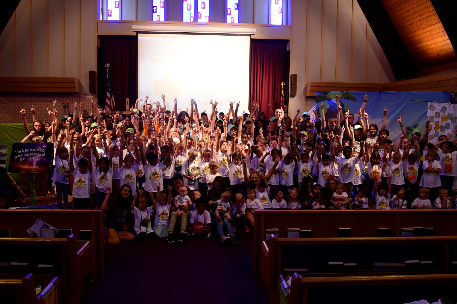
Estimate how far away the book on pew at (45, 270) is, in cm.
280.5
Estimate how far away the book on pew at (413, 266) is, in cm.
295.7
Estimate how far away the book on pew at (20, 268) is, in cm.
268.9
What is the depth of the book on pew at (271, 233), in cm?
346.5
